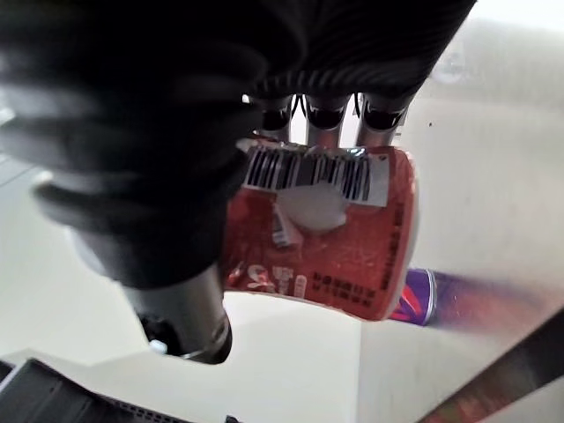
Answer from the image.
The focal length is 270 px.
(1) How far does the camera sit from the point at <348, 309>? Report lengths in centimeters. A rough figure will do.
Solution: About 9 centimeters
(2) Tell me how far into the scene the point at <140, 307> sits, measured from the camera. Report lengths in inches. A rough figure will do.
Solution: About 3 inches
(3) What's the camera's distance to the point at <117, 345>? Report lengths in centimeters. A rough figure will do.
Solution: About 64 centimeters
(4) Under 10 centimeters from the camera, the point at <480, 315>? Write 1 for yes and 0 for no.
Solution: 0
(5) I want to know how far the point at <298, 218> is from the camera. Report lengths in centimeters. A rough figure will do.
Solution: About 9 centimeters
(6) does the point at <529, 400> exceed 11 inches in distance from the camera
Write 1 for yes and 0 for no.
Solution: 0
